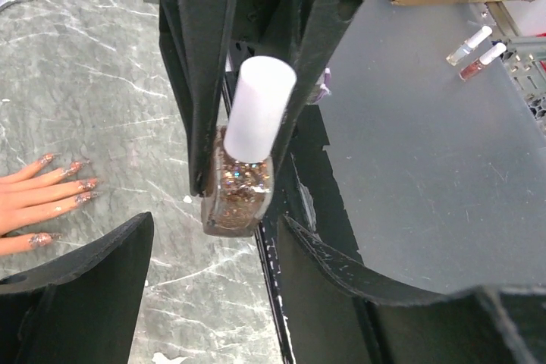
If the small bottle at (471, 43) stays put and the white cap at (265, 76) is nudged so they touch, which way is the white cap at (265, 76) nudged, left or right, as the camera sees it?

right

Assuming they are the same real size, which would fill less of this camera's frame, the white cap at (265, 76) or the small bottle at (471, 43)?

the small bottle

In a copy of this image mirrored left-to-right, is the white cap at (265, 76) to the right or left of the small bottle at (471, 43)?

right

